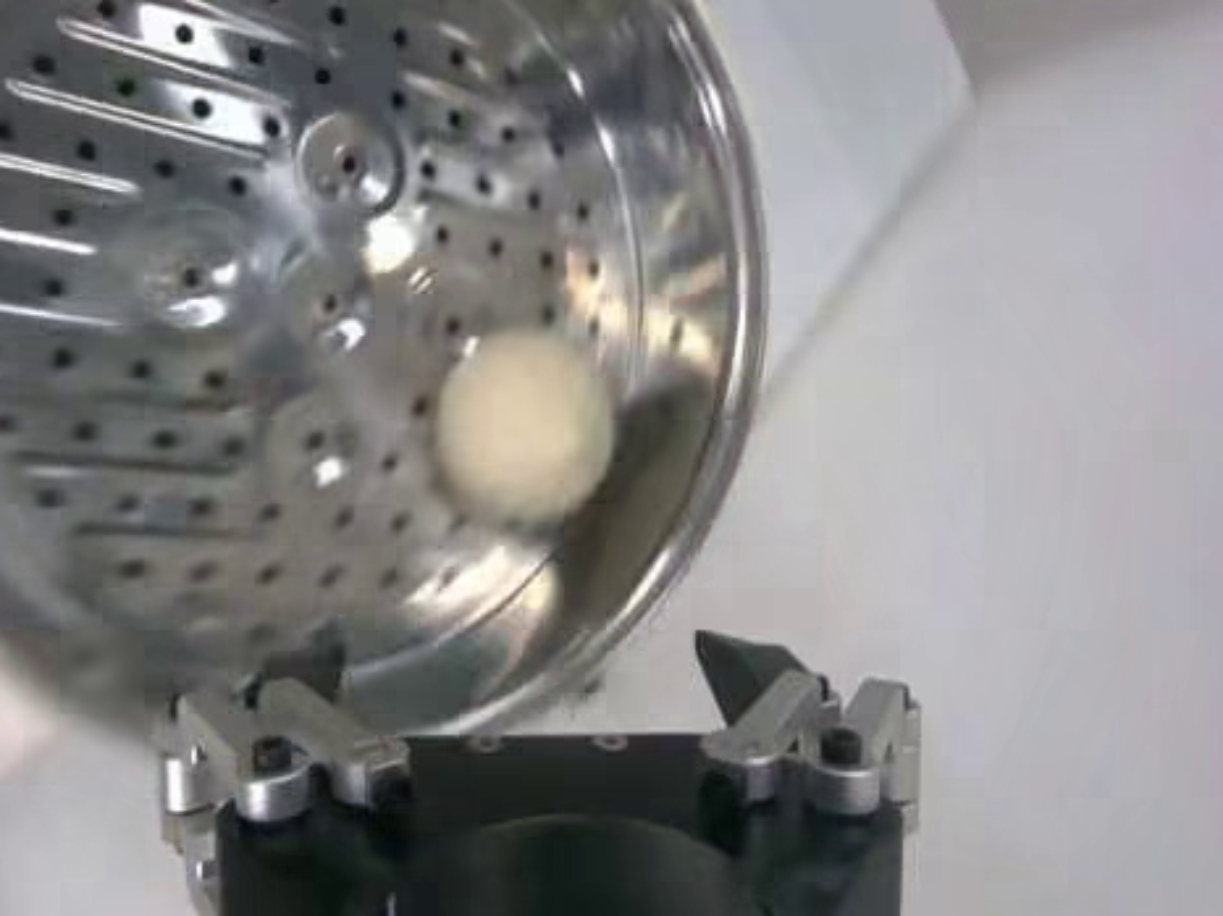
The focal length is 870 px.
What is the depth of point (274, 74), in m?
0.305
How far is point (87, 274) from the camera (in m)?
0.284
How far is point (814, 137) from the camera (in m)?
0.618
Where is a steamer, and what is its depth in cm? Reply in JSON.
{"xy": [111, 300], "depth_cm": 28.9}
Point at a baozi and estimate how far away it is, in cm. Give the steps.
Pixel: (526, 426)
Endpoints: (524, 326), (524, 528)
Size in the image = 528 − 326 = 202 px
True size ≈ 8.0 cm
Depth = focal length × true size / size in the image = 870 × 8.0 / 202 = 34.5 cm
